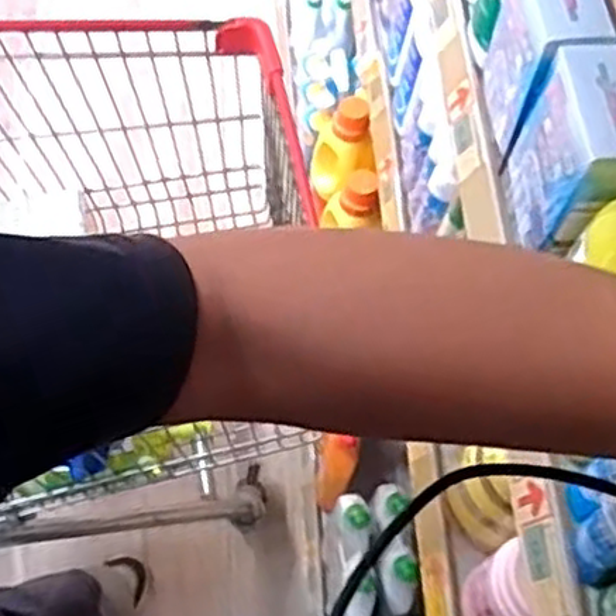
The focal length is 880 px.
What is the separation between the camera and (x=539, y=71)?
72.9 centimetres

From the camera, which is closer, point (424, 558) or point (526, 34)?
point (526, 34)

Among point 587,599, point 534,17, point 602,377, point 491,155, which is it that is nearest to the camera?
point 602,377

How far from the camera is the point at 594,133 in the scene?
67.9 cm

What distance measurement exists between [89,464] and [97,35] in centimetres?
46.2

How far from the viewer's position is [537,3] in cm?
74.3

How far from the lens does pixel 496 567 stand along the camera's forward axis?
0.913m

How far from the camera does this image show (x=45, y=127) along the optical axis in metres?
1.023

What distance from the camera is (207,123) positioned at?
1.054 meters

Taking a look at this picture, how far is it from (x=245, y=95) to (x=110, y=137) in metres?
0.170

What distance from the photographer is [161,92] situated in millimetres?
1006

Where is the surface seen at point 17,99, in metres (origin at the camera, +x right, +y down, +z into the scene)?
(-0.334, -0.240, 0.979)

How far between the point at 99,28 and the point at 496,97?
0.410m

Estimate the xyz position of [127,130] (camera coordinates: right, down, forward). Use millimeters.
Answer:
(-219, -213, 1046)

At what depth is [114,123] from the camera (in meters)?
1.032

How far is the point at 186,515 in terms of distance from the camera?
4.189 feet

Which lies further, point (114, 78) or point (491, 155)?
point (114, 78)

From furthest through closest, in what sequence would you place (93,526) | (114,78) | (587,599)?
(93,526) > (114,78) > (587,599)

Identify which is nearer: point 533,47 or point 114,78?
point 533,47

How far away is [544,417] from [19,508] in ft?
2.659

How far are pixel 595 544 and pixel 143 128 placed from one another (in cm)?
67.9

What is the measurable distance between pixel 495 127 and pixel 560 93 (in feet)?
0.374

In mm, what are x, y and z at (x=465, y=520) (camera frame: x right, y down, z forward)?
(164, 231, 995)
